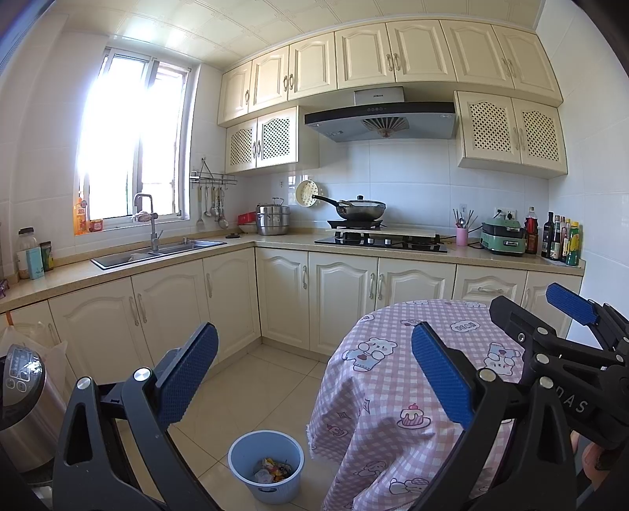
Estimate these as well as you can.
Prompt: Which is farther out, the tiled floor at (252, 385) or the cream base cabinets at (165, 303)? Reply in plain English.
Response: That would be the tiled floor.

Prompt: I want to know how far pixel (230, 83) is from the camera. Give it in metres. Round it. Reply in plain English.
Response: It's about 1.6 metres away.

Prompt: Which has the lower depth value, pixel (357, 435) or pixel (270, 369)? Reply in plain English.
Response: Going with pixel (357, 435).

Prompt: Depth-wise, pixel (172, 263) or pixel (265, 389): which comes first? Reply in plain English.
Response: The closer one is pixel (172, 263).

